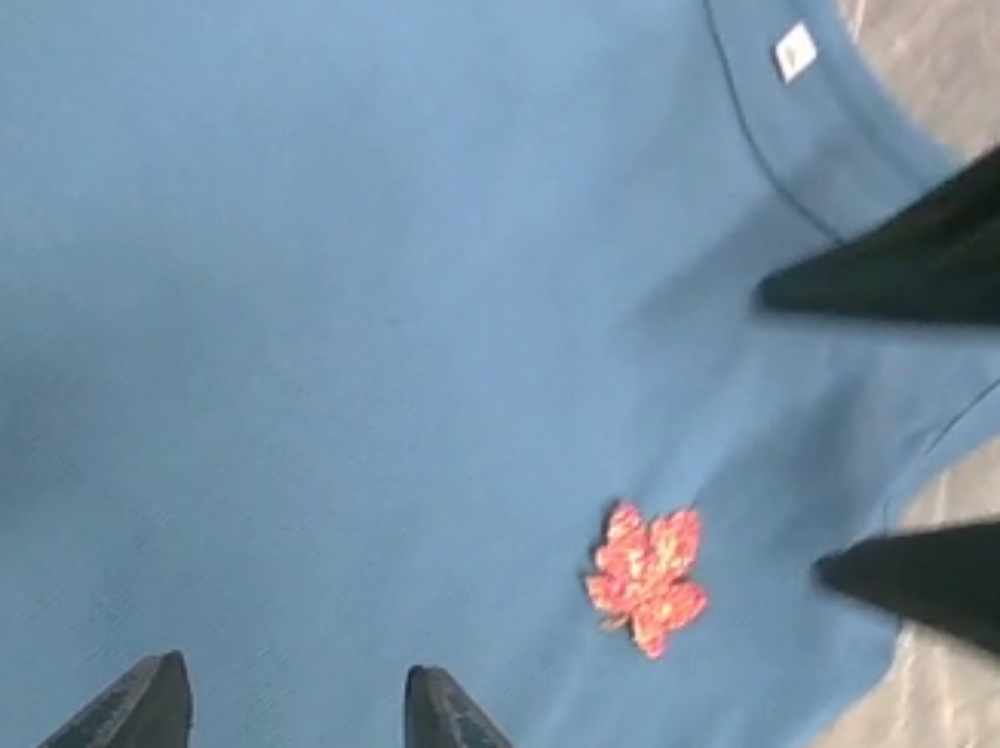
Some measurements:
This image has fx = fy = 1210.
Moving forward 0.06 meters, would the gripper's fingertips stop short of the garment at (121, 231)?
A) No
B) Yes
B) Yes
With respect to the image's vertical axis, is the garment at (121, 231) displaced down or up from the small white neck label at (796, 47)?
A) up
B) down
B) down
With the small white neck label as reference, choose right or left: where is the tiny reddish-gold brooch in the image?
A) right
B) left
B) left
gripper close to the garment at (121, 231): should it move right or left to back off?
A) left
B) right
B) right
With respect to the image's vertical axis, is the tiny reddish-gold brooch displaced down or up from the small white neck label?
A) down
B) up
A) down
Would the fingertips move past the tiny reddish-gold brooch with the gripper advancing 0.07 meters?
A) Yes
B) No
B) No
